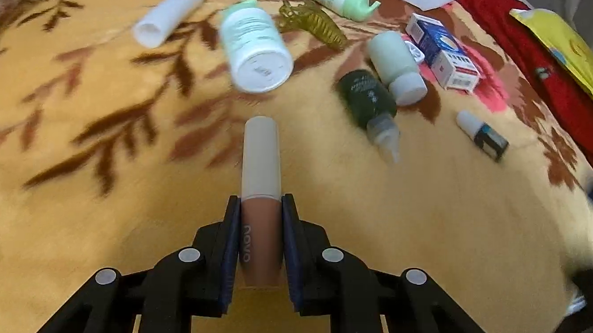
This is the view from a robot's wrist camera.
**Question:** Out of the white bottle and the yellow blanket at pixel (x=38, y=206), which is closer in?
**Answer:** the yellow blanket

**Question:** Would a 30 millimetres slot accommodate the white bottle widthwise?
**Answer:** no

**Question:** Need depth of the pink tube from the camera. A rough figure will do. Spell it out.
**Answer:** one hundred eight millimetres

